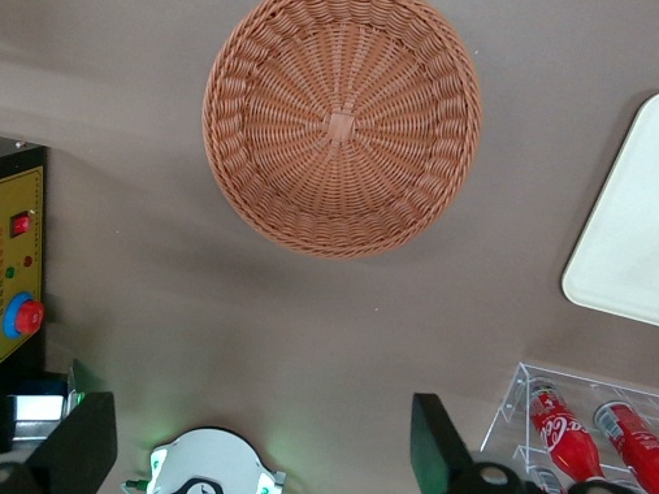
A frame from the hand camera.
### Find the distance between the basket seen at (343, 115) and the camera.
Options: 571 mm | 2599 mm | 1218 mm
571 mm

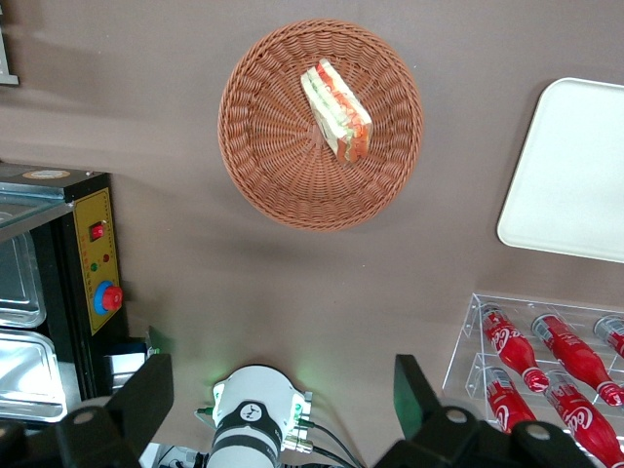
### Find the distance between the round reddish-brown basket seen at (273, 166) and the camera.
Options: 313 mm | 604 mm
604 mm

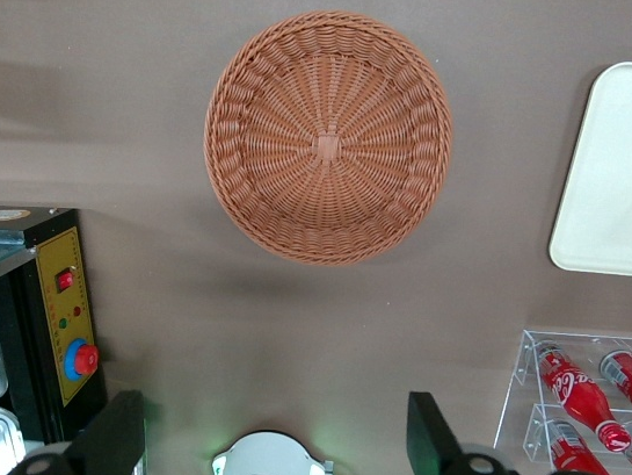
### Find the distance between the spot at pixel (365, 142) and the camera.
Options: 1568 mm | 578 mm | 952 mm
578 mm

